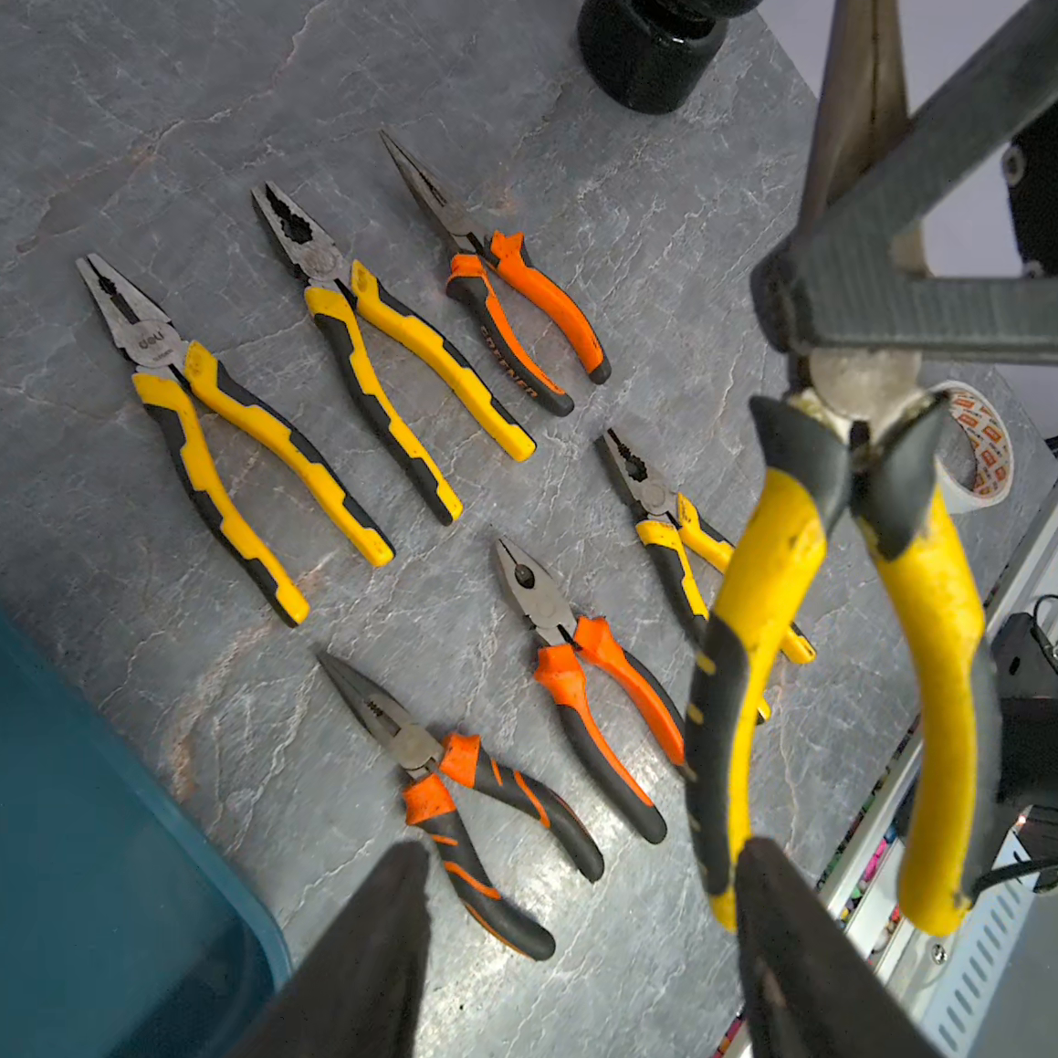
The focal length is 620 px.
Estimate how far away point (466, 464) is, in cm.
32.2
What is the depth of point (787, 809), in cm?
35.2
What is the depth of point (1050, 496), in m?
0.514
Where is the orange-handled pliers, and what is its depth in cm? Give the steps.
Location: (499, 250)
Opposite edges: (447, 293), (523, 234)
Size in the image = sqrt((523 - 447)^2 + (293 - 234)^2) = 96 px
Physical size ≈ 5.2 cm
Depth = focal length * physical size / size in the image = 620 * 5.2 / 96 = 33.6 cm
